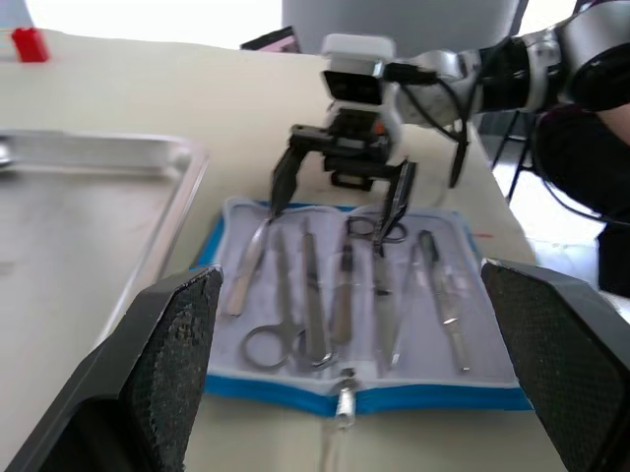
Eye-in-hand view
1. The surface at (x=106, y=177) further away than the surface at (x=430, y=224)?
Yes.
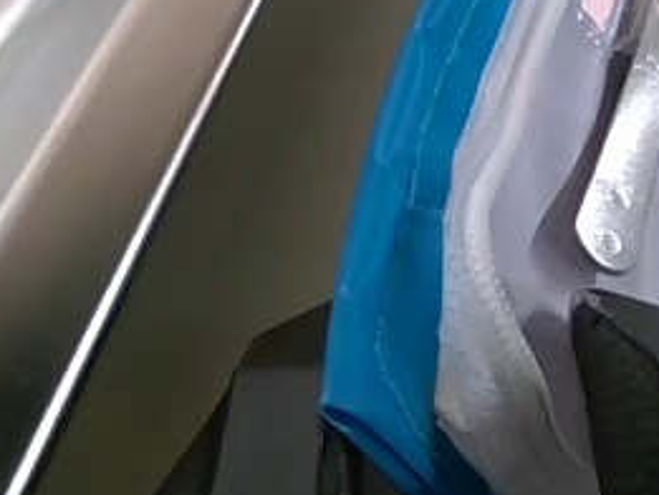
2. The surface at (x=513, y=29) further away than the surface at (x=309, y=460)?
Yes.
